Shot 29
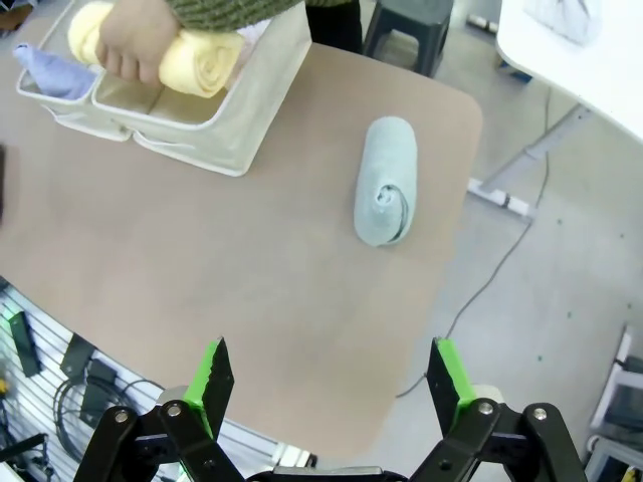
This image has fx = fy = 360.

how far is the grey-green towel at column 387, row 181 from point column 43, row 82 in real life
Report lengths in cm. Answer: About 56.6 cm
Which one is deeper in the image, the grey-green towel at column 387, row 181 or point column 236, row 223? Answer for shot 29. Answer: Point column 236, row 223
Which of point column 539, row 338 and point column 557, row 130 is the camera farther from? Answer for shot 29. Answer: Point column 539, row 338
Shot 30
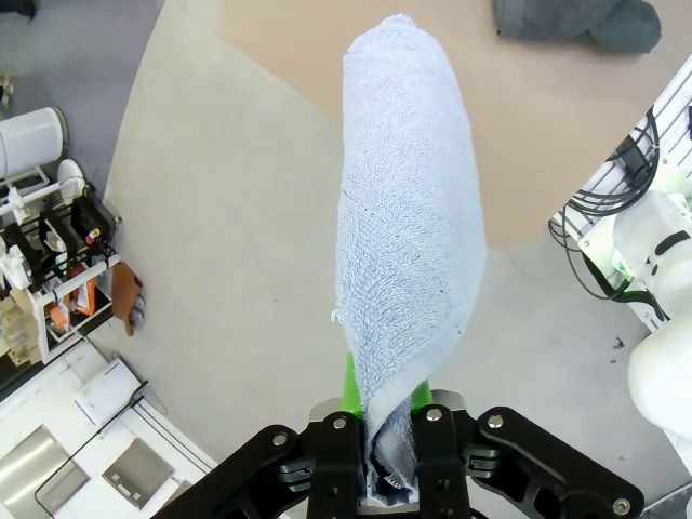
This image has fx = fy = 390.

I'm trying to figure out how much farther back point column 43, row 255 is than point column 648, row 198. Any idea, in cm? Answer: About 147.0 cm
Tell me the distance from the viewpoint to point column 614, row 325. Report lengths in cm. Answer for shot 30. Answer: About 127.6 cm
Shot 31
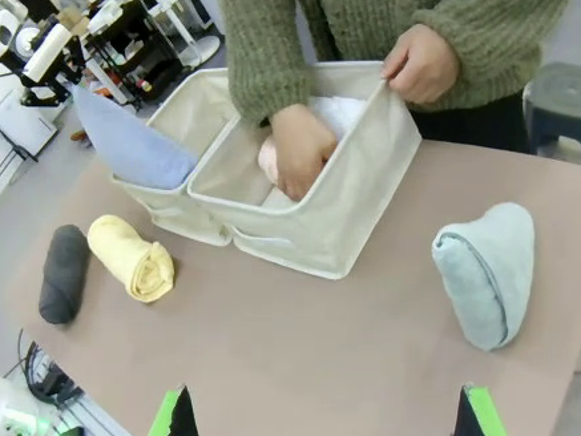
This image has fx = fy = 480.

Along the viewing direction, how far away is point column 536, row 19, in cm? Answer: About 52.8 cm
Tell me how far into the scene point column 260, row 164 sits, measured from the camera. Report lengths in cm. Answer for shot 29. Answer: About 51.8 cm
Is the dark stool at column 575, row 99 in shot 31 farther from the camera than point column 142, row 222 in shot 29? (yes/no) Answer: Yes
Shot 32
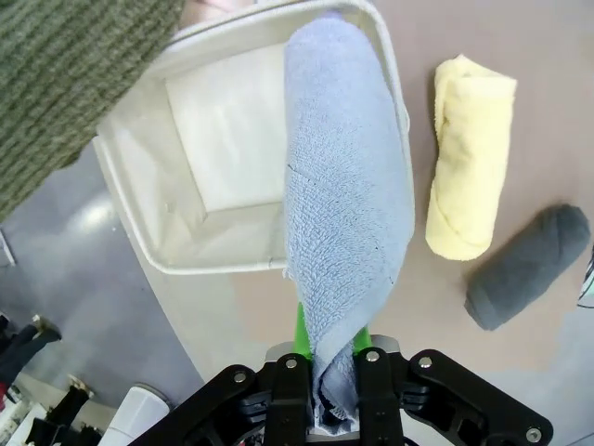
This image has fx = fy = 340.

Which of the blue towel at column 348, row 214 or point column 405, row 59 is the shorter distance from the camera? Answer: The blue towel at column 348, row 214
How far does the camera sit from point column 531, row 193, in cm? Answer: About 37.0 cm
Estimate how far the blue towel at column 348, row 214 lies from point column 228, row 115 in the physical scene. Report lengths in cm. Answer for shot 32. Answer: About 31.1 cm
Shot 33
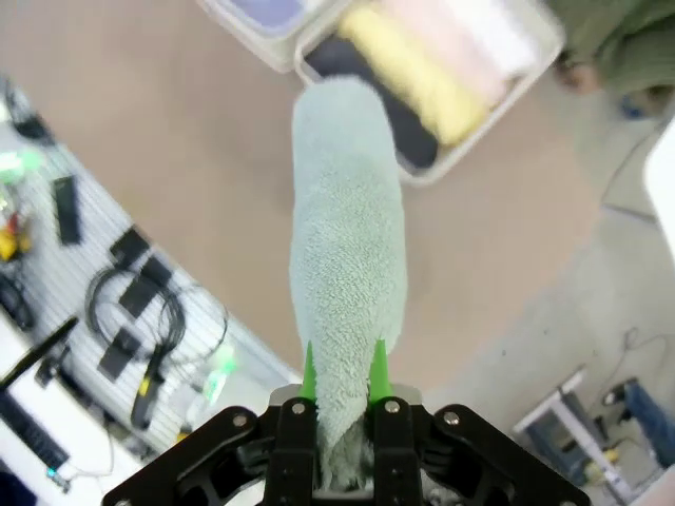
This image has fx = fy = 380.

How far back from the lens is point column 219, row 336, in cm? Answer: About 76.6 cm
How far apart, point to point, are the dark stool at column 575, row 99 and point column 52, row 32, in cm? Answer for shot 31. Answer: About 136.7 cm
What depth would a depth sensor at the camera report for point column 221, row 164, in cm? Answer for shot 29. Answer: About 48.4 cm
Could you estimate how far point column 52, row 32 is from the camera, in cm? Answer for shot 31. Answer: About 53.7 cm
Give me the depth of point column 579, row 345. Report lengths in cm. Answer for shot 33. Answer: About 168.9 cm
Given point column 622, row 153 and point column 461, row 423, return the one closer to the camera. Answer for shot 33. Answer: Point column 461, row 423
